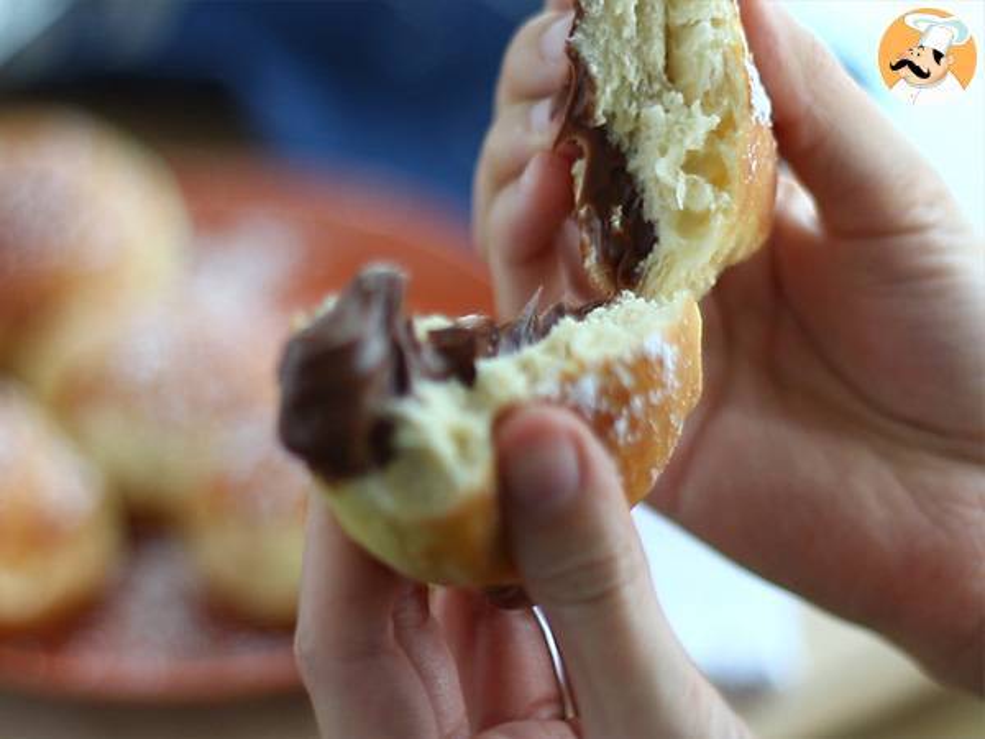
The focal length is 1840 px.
Question: Planning a pinch grasp on the torn doughnut half located at <450, 406>: how wide is it?
Answer: 6.8cm

Question: So how far away from us is the torn doughnut half located at <450, 406> in this picture?
Answer: 29.8cm

